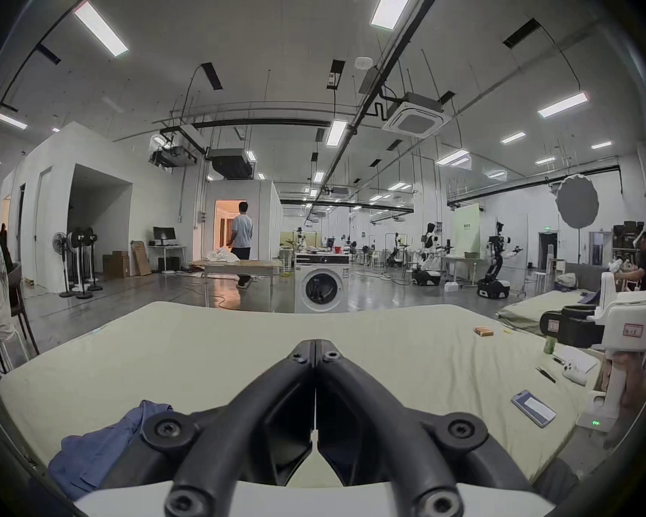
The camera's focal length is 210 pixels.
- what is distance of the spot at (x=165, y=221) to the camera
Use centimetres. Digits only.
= 527.9
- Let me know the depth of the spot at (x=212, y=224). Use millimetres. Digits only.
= 6687
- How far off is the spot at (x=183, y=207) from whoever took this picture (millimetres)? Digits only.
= 5785
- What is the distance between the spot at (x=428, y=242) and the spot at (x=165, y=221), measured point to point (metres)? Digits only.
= 7.550
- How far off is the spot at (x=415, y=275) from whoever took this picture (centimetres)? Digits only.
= 497.4
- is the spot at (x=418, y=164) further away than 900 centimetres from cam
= no
